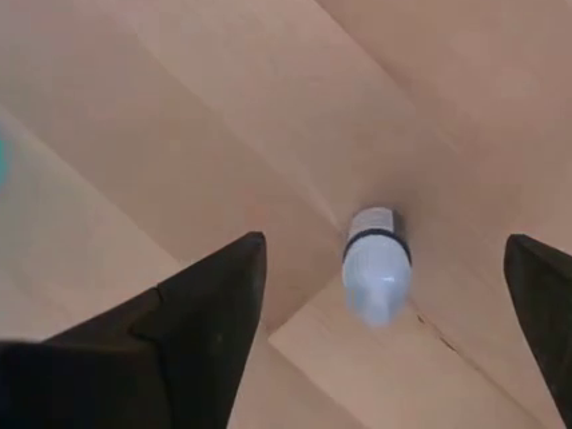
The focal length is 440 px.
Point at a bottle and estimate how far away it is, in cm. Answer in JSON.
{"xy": [376, 259], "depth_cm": 11.3}
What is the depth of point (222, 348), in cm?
8.1
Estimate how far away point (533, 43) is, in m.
0.124
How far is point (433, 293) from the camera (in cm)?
14.6
